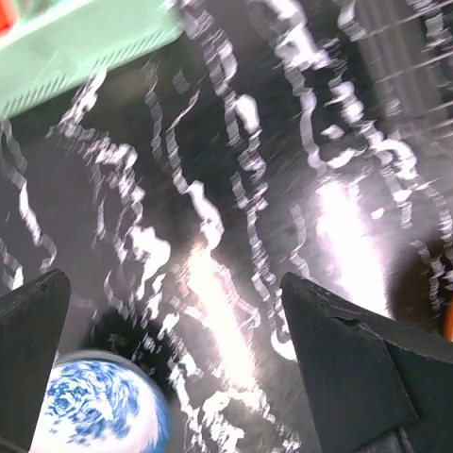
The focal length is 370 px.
<question>Compute the distance between the fingertips and the dish rack at column 419, row 44.</question>
<answer>24.5 cm</answer>
